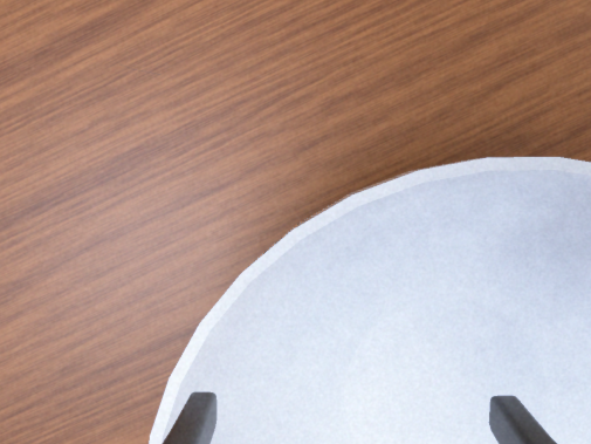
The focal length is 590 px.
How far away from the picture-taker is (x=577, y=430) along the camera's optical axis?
0.215 m

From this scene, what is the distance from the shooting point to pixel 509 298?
0.685ft

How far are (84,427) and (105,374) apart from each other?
2.3 cm

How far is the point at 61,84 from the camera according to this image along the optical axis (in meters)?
0.204

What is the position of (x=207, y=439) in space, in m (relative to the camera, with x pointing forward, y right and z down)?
(0.125, -0.018, 0.045)

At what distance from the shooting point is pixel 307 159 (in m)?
0.207

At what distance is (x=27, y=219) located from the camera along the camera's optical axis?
213 mm

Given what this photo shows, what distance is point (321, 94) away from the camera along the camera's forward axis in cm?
20.3

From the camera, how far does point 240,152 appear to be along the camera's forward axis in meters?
0.207

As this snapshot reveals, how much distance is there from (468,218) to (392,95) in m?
0.050

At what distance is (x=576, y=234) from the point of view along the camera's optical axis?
18.2cm

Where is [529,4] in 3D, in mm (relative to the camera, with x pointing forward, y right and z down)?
(196, 78, -73)

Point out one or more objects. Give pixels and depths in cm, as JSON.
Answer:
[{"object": "bowl", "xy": [504, 307], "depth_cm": 21.0}]
